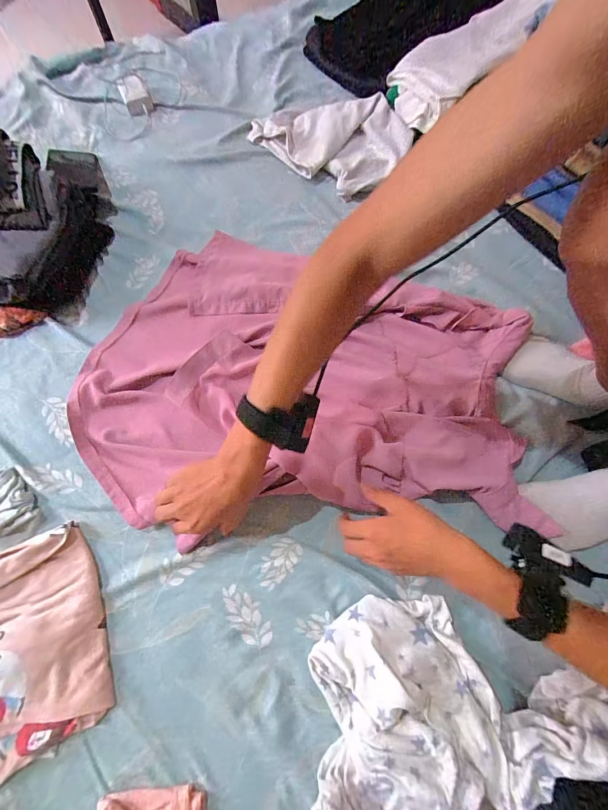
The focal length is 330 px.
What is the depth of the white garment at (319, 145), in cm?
66.8
